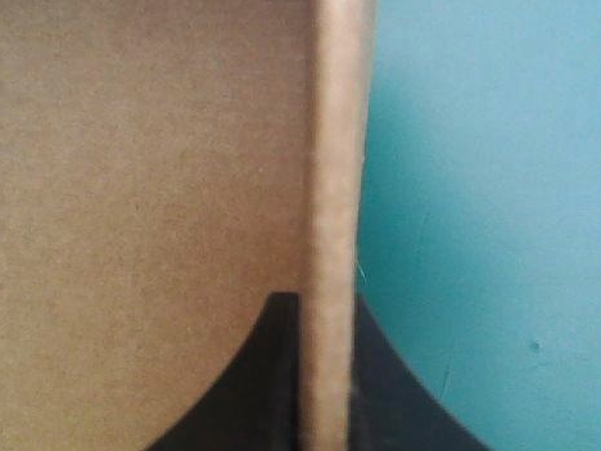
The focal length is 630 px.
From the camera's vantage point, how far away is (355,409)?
0.083 metres

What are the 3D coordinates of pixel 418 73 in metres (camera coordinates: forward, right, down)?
(0.262, 0.049, -0.064)

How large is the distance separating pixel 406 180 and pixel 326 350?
0.187 m

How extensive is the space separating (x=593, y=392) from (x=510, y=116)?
0.111m

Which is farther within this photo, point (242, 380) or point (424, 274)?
point (424, 274)

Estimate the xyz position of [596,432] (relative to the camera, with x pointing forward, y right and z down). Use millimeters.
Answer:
(252, 114, 79)

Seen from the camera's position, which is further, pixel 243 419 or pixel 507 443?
pixel 507 443

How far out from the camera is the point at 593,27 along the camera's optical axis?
250mm

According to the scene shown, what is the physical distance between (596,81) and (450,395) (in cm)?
13.9

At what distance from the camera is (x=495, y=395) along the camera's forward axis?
0.260 meters

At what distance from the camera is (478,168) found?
0.849 ft

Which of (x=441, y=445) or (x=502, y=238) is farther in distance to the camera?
(x=502, y=238)

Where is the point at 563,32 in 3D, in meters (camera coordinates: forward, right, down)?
(0.252, 0.106, -0.078)

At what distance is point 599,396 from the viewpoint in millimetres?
249

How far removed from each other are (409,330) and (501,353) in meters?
0.037

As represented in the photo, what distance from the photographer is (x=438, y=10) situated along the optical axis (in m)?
0.260

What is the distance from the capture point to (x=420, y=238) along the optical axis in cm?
26.4

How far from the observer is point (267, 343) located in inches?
3.91

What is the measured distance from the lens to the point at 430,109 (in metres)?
0.262

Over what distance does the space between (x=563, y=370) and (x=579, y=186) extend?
72 mm
